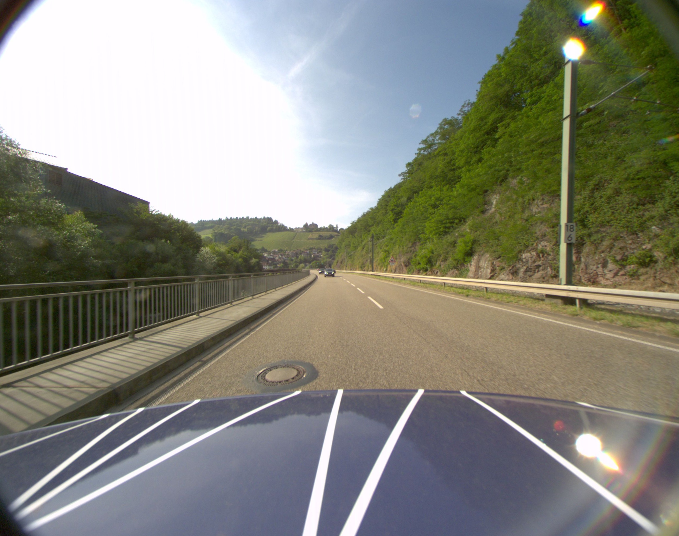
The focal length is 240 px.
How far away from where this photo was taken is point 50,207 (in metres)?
15.6

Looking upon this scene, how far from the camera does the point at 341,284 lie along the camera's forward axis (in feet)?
80.0

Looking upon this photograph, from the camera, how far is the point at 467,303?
9367 mm

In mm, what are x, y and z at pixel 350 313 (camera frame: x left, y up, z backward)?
(-344, -1581, -8848)

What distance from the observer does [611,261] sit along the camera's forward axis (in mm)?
11689

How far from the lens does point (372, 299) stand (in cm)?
1144

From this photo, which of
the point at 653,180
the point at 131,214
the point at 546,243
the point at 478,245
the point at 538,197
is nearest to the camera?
the point at 653,180

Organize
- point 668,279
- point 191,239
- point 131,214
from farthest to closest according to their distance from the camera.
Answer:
point 191,239 → point 131,214 → point 668,279

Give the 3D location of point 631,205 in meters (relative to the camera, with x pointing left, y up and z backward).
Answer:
(-13.83, 3.11, -11.33)

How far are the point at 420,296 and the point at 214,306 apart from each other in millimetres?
9021

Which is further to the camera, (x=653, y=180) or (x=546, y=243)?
(x=546, y=243)

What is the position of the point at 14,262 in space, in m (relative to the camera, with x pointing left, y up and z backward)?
(20.45, 0.49, -14.95)

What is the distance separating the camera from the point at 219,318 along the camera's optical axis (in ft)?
24.5

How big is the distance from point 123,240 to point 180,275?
9849 millimetres

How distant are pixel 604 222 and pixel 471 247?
12908 mm

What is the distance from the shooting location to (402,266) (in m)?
49.4

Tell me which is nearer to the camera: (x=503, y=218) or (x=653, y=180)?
(x=653, y=180)

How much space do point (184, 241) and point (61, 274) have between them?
31237 millimetres

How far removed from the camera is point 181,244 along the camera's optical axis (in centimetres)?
3764

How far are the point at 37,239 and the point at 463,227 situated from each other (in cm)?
3866

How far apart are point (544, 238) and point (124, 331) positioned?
68.9 ft

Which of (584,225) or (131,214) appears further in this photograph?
(131,214)

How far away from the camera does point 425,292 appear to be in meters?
13.3
